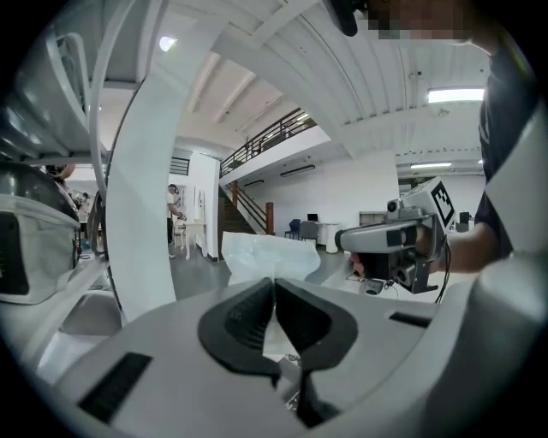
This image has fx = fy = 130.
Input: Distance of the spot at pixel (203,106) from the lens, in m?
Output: 4.205m.
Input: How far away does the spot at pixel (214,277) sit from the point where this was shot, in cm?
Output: 173.8cm.
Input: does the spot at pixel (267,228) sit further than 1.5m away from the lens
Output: Yep.
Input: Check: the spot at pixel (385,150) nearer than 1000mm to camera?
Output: Nope.
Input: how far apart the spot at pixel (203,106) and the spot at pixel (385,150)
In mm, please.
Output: 6843mm.
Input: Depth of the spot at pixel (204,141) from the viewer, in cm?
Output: 533.0cm.
